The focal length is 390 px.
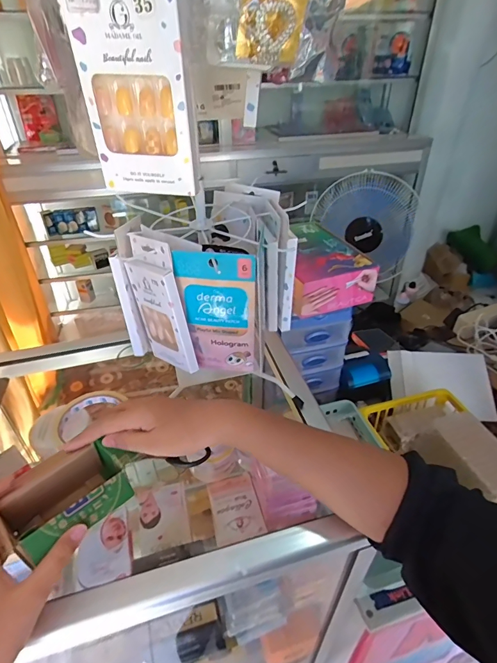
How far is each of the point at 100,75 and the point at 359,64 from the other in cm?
254.4

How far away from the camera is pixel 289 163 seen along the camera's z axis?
1760mm

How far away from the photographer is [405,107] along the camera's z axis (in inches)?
78.56

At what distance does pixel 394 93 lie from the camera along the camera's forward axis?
6.778ft

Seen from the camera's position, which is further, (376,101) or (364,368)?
(376,101)

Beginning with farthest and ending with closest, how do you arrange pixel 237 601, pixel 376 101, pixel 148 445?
pixel 376 101, pixel 237 601, pixel 148 445

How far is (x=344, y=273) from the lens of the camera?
1.963 feet

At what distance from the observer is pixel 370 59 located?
7.043ft

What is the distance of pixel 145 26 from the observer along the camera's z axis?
0.728ft

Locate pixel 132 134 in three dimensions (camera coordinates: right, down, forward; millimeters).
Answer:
(-79, -135, 268)

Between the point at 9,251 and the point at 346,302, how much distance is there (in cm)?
138.6

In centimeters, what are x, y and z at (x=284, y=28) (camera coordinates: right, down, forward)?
(2.3, -18.9, 24.4)

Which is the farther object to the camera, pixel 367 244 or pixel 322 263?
pixel 367 244

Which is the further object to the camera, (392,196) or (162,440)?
(392,196)

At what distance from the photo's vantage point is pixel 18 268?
1549mm

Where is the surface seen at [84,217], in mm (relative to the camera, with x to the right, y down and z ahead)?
(-724, -501, 1722)

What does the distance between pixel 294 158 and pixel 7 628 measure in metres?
1.806

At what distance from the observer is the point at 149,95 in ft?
0.819

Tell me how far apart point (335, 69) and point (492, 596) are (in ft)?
8.050

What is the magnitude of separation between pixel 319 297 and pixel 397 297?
1.750 m

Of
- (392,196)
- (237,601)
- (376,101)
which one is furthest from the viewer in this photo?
(376,101)

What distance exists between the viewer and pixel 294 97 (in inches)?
79.23

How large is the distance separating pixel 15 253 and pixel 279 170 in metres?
1.162
